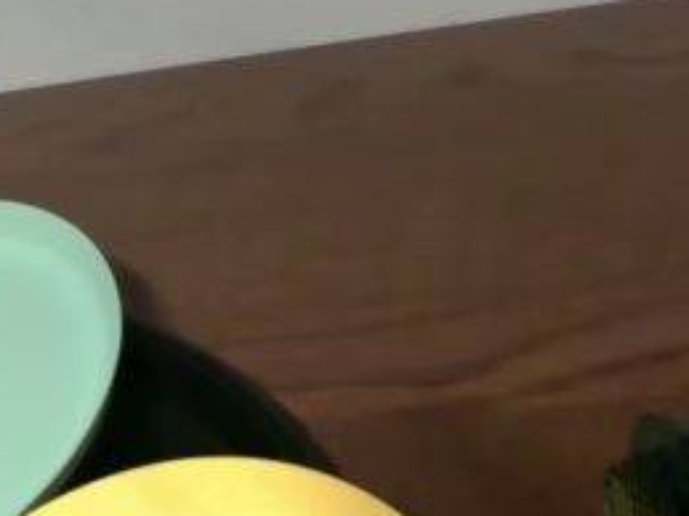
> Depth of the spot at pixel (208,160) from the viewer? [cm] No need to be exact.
49 cm.
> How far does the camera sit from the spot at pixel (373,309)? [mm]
379 mm.
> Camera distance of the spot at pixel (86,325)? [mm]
351 mm.
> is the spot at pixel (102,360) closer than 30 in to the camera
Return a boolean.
True
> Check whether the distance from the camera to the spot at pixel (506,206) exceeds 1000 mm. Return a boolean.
False
